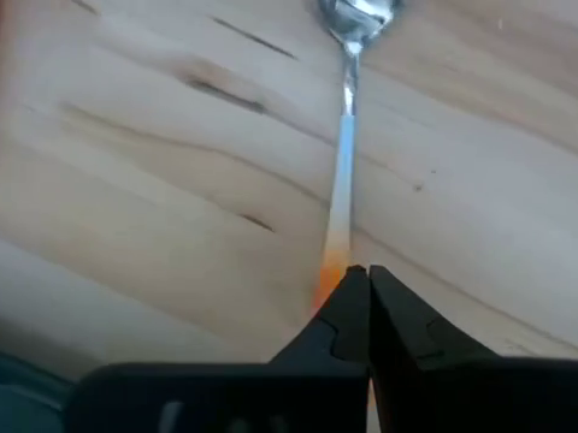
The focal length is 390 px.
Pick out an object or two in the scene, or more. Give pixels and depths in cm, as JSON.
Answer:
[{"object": "small red-orange-handled spoon", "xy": [351, 72], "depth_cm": 14.1}]

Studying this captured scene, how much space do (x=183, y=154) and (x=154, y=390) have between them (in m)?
0.123

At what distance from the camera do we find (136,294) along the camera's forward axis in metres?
0.156

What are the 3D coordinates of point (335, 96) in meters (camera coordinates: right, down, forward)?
(0.017, -0.044, 0.143)

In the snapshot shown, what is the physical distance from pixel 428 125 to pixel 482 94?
0.074ft

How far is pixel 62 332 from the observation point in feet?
0.525

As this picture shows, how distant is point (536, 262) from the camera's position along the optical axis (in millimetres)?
140

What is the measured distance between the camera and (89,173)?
0.505 feet

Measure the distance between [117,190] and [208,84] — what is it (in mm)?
52

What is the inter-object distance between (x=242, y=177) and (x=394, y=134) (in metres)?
0.058

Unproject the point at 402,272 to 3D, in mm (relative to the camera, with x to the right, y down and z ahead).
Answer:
(43, 21, 146)

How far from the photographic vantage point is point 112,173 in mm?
153

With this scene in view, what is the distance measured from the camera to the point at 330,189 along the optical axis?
0.145 m

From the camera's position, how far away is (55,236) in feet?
0.516

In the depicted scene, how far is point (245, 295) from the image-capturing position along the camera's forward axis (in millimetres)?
152
